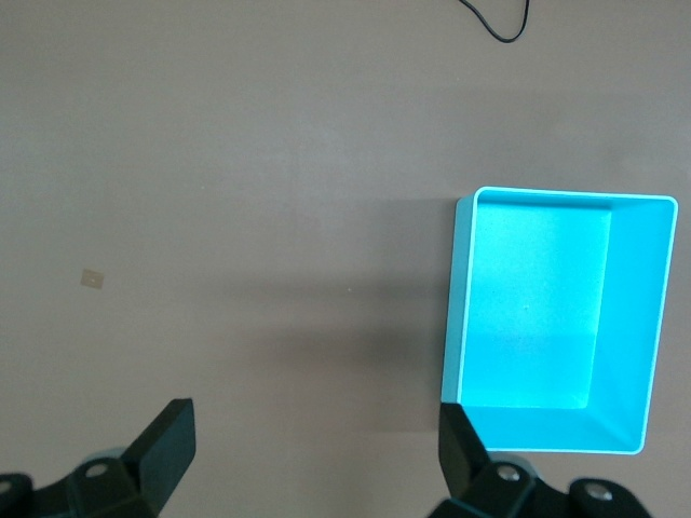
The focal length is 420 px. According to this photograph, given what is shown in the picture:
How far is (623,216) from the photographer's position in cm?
55.3

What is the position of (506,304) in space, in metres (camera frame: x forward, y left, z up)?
(0.585, -0.223, -0.062)

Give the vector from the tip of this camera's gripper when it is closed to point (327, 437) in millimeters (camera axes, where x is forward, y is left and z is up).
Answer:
(437, 19, -196)

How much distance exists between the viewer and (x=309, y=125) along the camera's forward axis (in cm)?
55.1

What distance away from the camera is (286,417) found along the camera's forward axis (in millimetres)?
596

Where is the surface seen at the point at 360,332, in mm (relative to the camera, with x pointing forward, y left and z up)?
(585, -17, -101)

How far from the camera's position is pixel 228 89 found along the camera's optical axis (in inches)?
21.39

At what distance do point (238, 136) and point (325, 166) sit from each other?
0.12 m

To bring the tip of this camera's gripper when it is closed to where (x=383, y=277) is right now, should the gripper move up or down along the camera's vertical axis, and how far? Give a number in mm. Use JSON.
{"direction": "up", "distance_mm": 36}

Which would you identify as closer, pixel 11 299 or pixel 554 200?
pixel 554 200

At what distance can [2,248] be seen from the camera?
21.98 inches

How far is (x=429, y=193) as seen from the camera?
0.57 metres

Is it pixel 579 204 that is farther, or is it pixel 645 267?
pixel 579 204

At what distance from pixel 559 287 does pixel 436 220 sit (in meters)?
0.20

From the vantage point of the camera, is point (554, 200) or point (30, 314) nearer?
point (554, 200)

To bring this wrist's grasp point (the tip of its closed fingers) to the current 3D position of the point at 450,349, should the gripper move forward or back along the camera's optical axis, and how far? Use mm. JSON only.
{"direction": "forward", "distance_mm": 393}

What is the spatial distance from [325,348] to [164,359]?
22.6 cm

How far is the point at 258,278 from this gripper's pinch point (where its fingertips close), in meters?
0.42

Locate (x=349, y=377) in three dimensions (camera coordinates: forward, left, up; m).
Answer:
(0.592, -0.002, -0.165)

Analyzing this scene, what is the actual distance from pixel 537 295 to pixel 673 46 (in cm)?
37.5

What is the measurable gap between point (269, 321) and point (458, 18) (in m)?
0.47

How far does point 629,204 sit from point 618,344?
18.5cm

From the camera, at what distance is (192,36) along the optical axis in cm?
53.5

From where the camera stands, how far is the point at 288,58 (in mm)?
541

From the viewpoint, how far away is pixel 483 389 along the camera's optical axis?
59.7 centimetres
